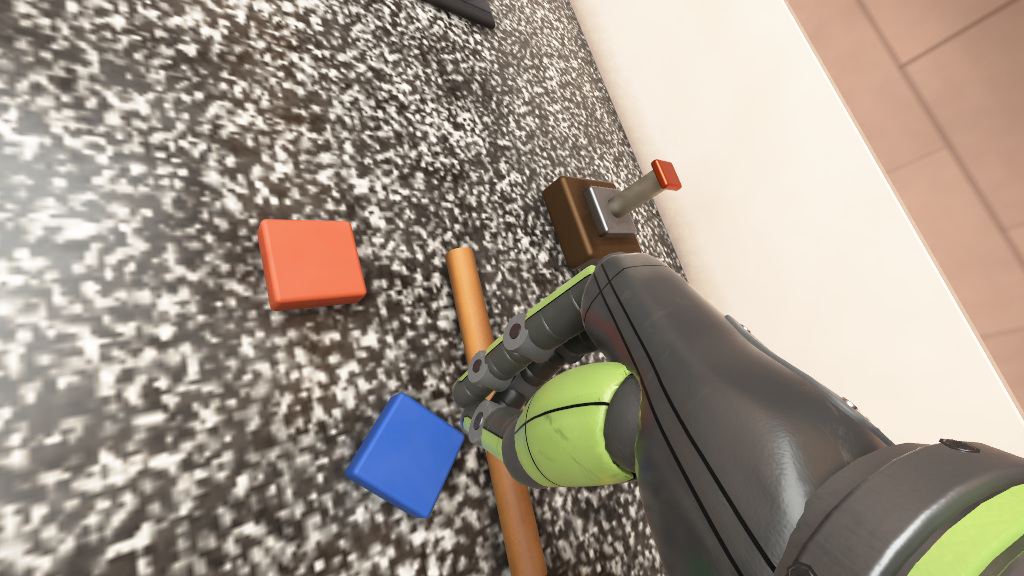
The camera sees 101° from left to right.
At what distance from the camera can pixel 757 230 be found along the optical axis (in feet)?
1.613

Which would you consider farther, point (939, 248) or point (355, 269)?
point (939, 248)

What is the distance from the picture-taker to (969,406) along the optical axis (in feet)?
1.231

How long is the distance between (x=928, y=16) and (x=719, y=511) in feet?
3.282

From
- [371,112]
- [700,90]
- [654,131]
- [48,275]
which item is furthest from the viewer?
[654,131]

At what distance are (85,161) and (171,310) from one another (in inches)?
3.49

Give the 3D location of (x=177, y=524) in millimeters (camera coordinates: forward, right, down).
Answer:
(189, -149, 105)

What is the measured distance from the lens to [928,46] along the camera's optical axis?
684 mm

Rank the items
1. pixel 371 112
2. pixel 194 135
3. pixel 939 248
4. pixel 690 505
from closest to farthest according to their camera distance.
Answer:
pixel 690 505, pixel 194 135, pixel 371 112, pixel 939 248

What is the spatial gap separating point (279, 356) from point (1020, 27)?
1.028m

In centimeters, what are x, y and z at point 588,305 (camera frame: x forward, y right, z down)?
(12.9, 2.3, 0.5)

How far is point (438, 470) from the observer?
0.250 metres

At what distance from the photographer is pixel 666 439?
0.257ft

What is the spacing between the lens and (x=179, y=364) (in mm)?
210

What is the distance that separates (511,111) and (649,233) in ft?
0.758

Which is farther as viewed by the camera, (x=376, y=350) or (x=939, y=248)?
(x=939, y=248)

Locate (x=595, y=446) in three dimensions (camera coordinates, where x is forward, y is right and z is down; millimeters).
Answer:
(96, 19, 36)

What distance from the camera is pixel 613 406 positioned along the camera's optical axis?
0.314 ft

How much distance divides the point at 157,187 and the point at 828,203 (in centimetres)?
56.2

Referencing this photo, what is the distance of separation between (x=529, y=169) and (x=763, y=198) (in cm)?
27.2

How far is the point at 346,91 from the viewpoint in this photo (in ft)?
1.103

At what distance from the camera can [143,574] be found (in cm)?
17.7

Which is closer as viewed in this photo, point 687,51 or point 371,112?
point 371,112
